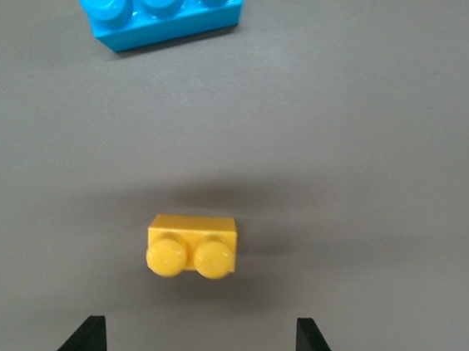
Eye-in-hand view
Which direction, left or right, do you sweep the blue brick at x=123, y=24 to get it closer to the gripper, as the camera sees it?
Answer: Right
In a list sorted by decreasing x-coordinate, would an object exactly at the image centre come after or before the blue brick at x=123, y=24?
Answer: Before
